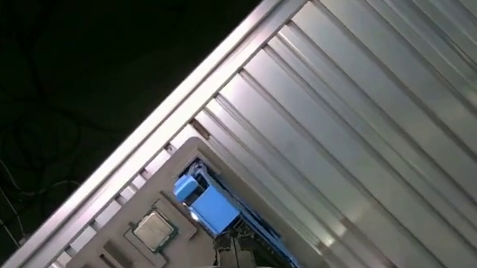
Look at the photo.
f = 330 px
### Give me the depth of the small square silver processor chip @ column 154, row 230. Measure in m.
0.348 m

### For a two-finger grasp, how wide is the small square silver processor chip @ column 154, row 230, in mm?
34 mm

